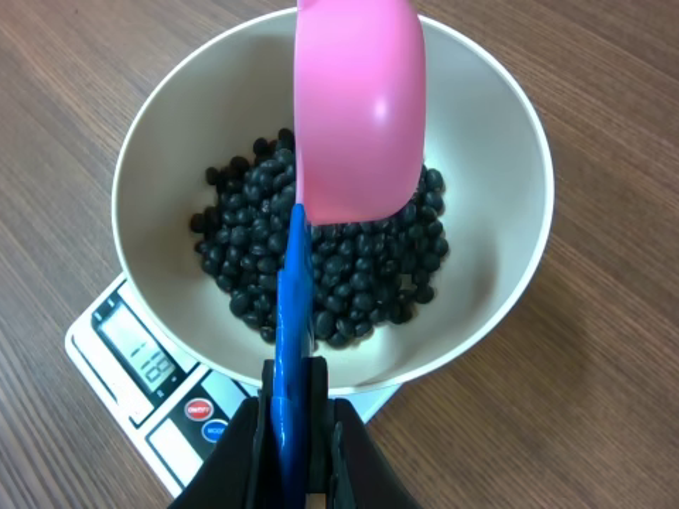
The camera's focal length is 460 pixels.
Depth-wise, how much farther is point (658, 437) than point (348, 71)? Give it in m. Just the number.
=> 0.118
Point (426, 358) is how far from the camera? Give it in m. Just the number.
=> 0.165
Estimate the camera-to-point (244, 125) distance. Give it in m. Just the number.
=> 0.233
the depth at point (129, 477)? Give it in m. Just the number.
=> 0.236
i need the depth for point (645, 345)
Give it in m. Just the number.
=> 0.247
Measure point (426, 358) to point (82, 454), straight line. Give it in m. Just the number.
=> 0.202
